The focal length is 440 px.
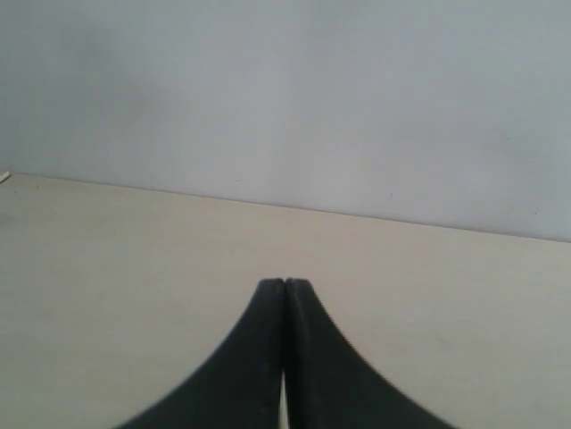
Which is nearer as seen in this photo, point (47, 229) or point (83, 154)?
point (47, 229)

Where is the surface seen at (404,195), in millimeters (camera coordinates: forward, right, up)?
(692, 190, -1)

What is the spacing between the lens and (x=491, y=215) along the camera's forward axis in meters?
0.714

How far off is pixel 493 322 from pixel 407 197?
235 millimetres

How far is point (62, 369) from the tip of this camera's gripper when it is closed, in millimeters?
335

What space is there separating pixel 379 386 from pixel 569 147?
2.363 ft

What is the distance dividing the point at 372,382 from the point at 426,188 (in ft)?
2.135

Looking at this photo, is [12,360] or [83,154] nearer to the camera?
[12,360]

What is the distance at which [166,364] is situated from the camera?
0.392 m

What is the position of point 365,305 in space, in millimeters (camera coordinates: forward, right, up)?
(507, 94, -127)

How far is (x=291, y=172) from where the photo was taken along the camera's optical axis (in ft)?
2.201

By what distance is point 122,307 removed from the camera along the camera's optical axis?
447mm

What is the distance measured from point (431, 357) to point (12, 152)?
629 millimetres

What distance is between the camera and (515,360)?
461 millimetres

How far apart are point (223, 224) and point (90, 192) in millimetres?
206

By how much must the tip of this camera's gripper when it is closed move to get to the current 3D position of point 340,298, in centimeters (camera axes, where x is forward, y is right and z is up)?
(39.0, 6.4, -8.9)

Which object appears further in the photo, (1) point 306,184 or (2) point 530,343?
(1) point 306,184

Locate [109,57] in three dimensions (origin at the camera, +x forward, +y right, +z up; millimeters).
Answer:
(589, -232, 182)

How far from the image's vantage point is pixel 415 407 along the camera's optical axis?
6.4 cm

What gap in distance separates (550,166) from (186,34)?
0.563m

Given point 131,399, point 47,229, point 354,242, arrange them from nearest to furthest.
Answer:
point 131,399
point 47,229
point 354,242

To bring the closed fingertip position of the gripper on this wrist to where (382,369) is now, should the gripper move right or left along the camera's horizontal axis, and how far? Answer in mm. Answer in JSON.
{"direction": "right", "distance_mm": 92}

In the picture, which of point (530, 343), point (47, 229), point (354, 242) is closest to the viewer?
point (530, 343)

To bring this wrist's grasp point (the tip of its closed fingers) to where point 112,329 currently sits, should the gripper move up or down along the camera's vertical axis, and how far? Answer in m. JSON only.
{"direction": "down", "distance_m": 0.096}

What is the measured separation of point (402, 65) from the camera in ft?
1.938

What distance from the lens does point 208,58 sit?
587 millimetres

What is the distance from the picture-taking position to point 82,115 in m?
0.628
